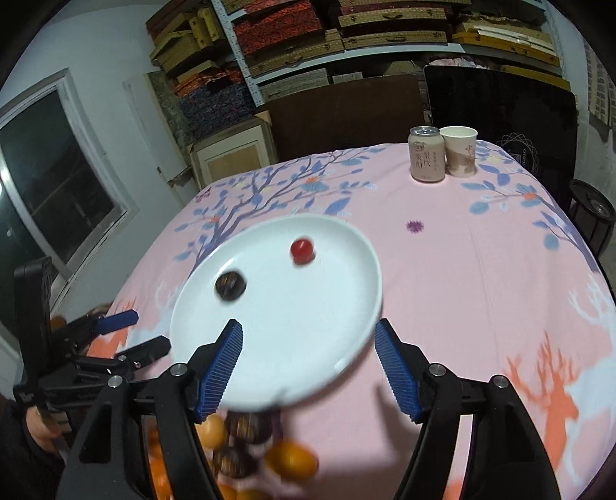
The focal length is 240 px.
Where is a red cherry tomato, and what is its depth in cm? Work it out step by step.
Location: (302, 250)
Opposite edges: (298, 239), (306, 263)
Size in the image = sqrt((306 - 298)^2 + (263 - 239)^2) = 25 px
Actual size ≈ 3.1 cm
Distance from the camera = focal length * actual size / size in the image = 240 * 3.1 / 25 = 29.8 cm
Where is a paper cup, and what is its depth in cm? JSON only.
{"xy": [461, 139], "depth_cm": 29.4}
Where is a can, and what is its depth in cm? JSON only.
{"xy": [426, 144], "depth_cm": 31.5}
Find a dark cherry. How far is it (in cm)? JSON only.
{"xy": [230, 285], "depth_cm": 28.2}
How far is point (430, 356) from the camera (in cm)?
17.9
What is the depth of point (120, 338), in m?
0.307
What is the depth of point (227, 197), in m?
0.548
